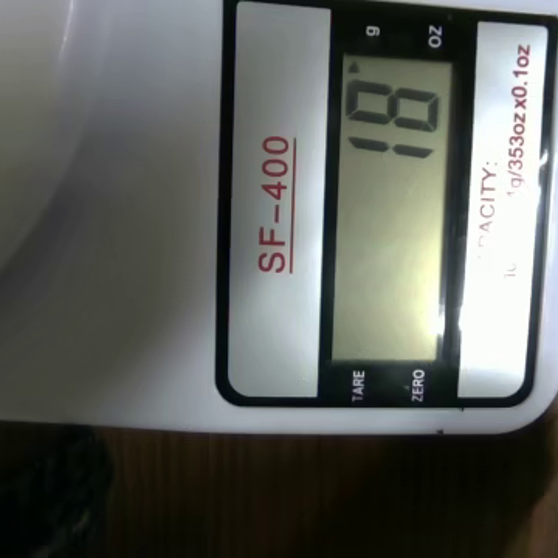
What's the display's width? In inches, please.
0.7 inches
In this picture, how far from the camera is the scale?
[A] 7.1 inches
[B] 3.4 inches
[B]
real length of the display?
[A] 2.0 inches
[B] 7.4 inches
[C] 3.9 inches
[A]
